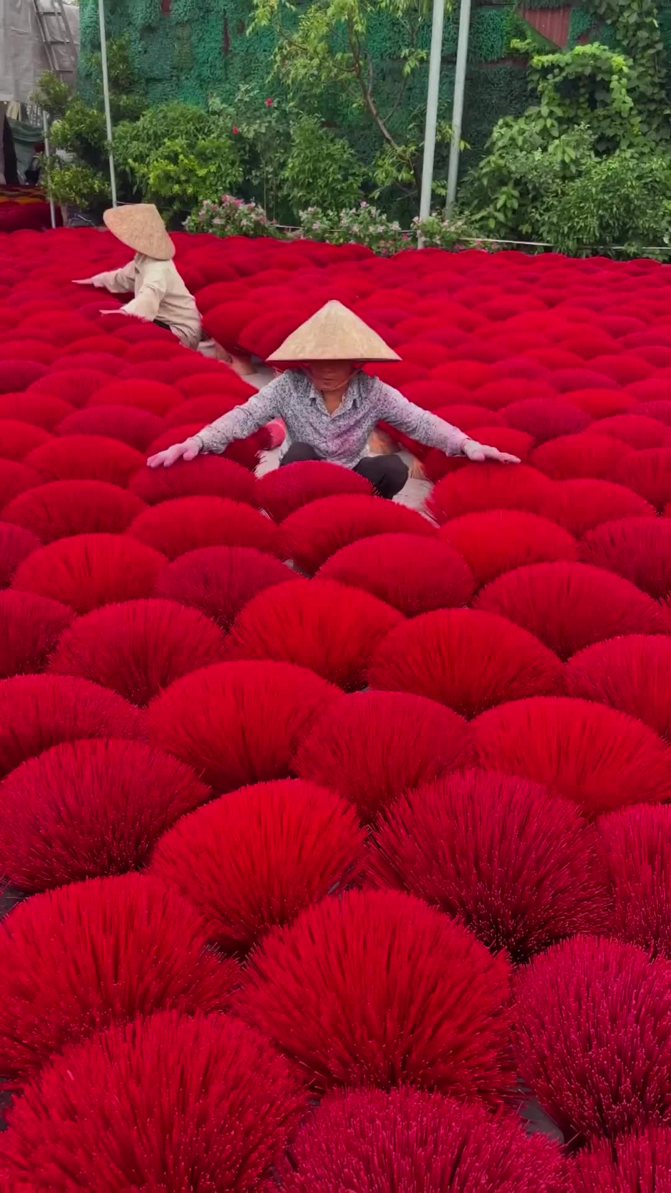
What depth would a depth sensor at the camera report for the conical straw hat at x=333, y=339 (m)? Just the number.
4.96
